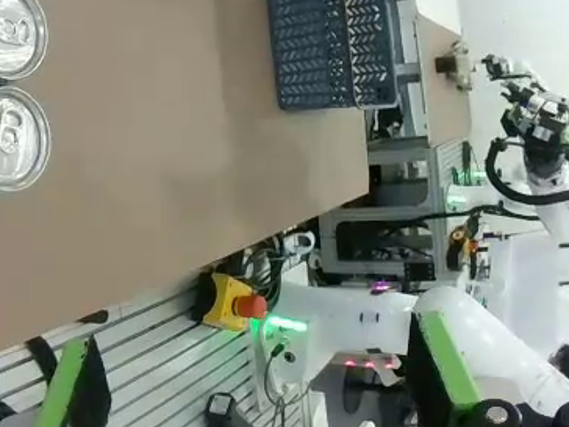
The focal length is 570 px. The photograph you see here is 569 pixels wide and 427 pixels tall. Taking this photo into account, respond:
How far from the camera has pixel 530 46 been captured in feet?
11.560

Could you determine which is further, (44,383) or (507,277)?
(507,277)

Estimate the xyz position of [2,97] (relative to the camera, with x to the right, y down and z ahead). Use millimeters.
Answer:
(-144, -58, 261)

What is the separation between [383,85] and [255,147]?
315 millimetres

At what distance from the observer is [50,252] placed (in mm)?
467

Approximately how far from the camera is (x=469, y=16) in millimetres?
3697

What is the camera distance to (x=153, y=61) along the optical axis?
0.586m

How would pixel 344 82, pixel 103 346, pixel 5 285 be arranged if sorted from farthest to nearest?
pixel 344 82 > pixel 103 346 > pixel 5 285

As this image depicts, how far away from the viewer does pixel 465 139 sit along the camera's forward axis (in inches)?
114.24

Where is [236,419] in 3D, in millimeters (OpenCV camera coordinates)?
(-74, 345, 906)

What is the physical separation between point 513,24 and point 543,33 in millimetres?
220

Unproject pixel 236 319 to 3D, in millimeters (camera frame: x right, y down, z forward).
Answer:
(-72, 166, 871)

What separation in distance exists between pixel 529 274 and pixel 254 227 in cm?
239.8

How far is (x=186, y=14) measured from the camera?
0.637 metres

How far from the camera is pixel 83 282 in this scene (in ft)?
1.642

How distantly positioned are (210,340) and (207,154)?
365 millimetres

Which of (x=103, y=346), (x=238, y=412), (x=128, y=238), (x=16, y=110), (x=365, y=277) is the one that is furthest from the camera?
(x=365, y=277)

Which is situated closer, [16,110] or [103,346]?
[16,110]

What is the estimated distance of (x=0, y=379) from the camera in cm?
55.5

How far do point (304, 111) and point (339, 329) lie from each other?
1.234 ft

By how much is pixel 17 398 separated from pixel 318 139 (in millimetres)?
624

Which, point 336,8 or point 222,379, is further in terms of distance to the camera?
point 222,379

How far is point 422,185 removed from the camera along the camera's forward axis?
2.560 m
